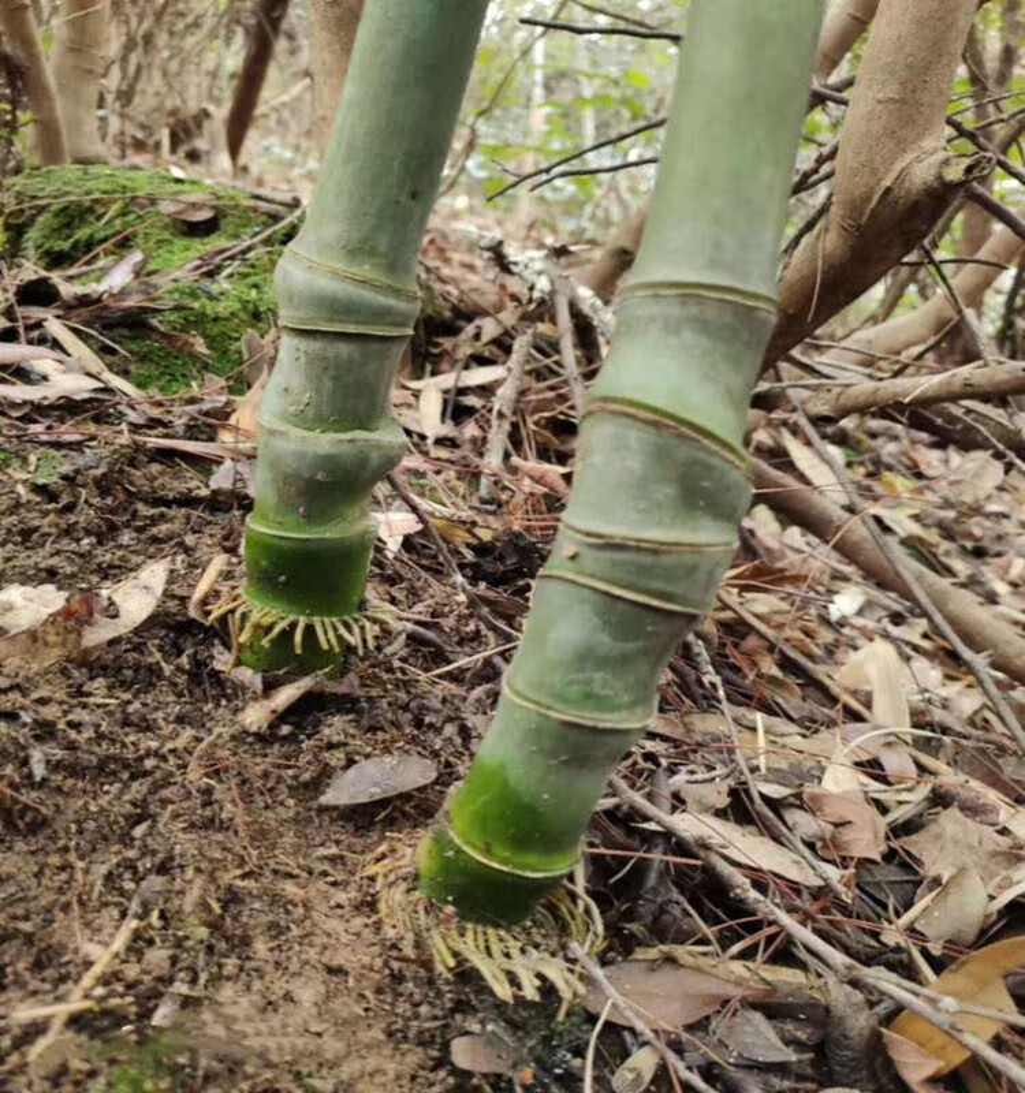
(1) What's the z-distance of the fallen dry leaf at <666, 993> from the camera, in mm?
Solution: About 528 mm
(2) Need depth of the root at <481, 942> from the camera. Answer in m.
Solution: About 0.517 m
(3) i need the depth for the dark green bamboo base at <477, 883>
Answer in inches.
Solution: About 19.9 in
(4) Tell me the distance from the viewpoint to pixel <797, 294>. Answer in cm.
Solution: About 72.5 cm
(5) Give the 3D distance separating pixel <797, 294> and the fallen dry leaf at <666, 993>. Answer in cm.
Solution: About 33.0 cm
